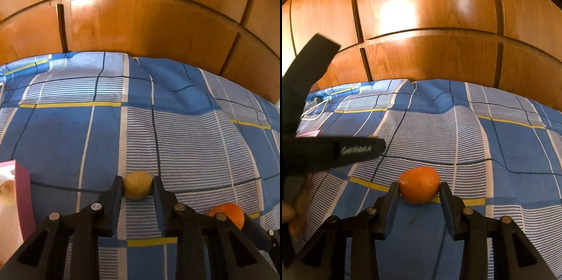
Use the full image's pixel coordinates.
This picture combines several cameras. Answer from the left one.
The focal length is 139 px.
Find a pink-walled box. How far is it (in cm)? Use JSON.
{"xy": [23, 189], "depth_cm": 9.1}
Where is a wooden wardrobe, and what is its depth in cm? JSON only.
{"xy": [149, 31], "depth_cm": 20.8}
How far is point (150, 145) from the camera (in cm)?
15.0
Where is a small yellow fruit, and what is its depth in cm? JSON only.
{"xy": [137, 184], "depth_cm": 10.8}
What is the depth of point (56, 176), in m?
0.117
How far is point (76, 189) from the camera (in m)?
0.115
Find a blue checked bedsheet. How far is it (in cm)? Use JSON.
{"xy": [59, 131], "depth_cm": 14.4}
